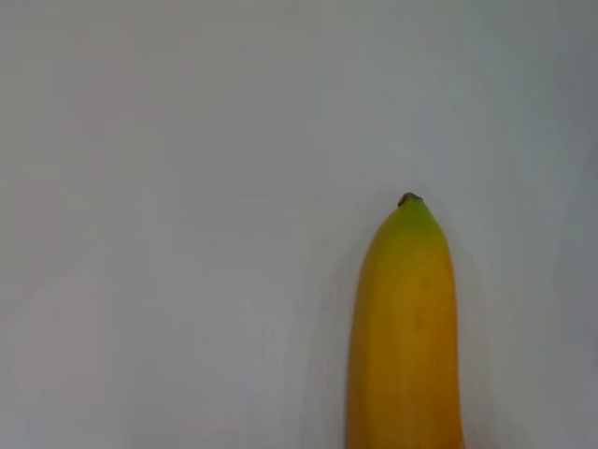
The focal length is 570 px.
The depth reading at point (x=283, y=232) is 10.2 in.
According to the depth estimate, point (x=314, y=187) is 10.6 in from the camera.
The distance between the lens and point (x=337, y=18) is 12.2 in.
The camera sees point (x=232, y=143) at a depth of 11.1 in.
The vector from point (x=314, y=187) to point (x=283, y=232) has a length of 1.1 in.
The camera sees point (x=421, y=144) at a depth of 10.8 in.
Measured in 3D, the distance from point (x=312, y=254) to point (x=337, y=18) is 5.5 in.
